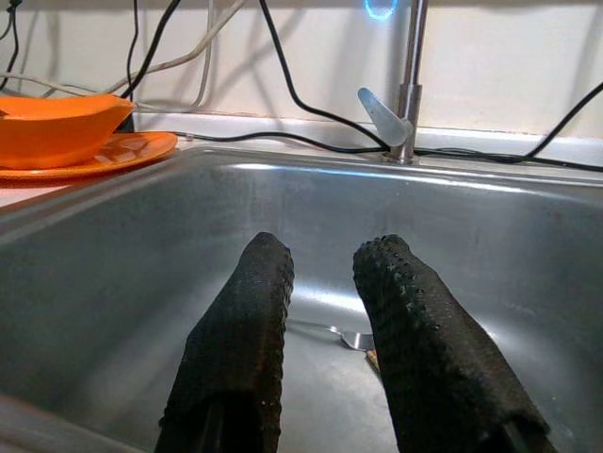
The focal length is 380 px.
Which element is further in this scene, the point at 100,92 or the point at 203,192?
the point at 100,92

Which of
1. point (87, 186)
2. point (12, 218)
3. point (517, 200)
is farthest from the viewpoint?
point (517, 200)

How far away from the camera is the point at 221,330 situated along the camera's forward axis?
6.3 centimetres

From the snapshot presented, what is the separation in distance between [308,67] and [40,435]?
0.494 metres

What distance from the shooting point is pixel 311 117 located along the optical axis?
0.538m

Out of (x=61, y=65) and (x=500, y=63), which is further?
(x=61, y=65)

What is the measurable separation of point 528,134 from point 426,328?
49.9cm

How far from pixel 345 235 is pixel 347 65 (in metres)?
0.230

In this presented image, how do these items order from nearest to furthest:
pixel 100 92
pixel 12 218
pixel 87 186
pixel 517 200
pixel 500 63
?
pixel 12 218 < pixel 87 186 < pixel 517 200 < pixel 500 63 < pixel 100 92

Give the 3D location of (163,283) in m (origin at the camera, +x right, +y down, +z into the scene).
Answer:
(-0.148, 0.066, 0.399)

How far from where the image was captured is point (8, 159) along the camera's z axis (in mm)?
355

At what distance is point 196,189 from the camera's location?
42.4 centimetres

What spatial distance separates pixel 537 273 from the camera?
38.4 centimetres

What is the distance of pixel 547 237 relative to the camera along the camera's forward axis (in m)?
0.373

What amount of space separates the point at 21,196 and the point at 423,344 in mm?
368

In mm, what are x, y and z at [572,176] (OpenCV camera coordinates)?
(304, -52, 420)

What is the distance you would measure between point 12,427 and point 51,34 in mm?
684

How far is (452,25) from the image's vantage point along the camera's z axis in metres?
0.448

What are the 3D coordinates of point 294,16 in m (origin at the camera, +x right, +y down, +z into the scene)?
(-0.010, -0.271, 0.495)

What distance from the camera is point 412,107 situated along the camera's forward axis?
1.415ft

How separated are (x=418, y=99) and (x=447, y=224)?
0.480ft

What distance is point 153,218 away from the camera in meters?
0.382

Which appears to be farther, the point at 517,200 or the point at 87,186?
the point at 517,200
